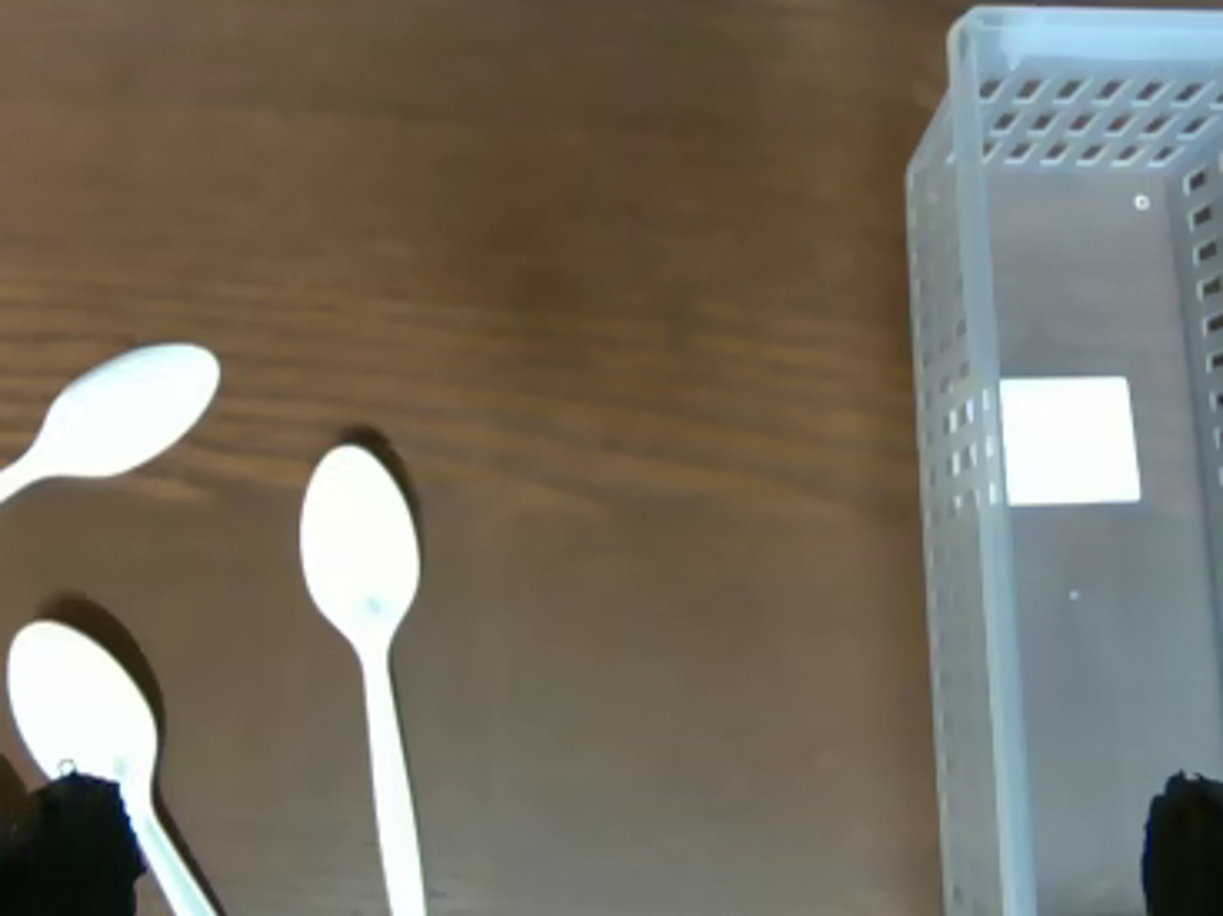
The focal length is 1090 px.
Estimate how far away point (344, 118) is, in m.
0.392
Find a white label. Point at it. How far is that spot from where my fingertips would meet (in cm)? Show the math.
Where the fingertips would meet: pixel (617, 837), depth ≈ 9.5 cm
White label: pixel (1071, 438), depth ≈ 38.6 cm
Ahead = object depth - fingertip depth = 38.6 - 9.5 = 29.1 cm
Right of the fingertips ≈ 15.9 cm
Down from the fingertips ≈ -4.0 cm
Distance = √(ahead² + right² + down²) = √(29.1² + 15.9² + (-4.0)²) = 33.4 cm
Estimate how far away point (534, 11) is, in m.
0.403
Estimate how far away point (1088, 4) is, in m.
0.417
